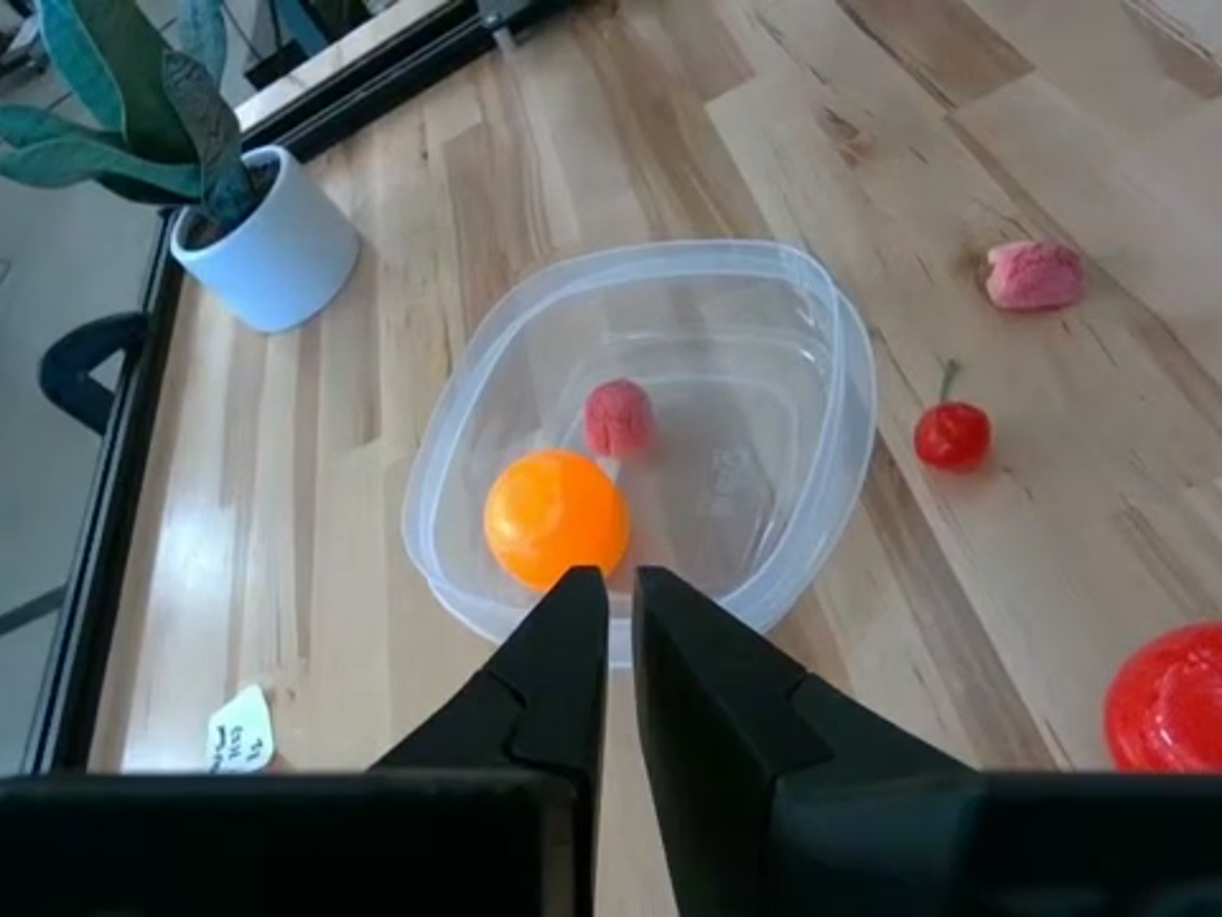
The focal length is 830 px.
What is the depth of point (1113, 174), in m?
0.309
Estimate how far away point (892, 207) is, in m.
0.350
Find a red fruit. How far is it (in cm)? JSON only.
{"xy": [619, 429], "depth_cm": 34.4}
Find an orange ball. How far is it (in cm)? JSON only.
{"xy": [553, 513], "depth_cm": 29.5}
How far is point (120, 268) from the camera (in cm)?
305.1
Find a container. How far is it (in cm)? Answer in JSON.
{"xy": [716, 319], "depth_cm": 36.3}
